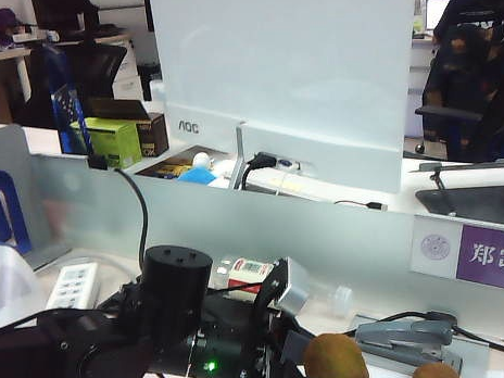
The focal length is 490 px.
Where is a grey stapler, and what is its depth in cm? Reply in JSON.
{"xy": [414, 343], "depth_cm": 61.8}
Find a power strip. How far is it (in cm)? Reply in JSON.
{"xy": [76, 289], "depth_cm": 73.2}
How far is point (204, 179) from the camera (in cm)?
107.2
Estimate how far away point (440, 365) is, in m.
0.55
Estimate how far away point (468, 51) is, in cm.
283.0
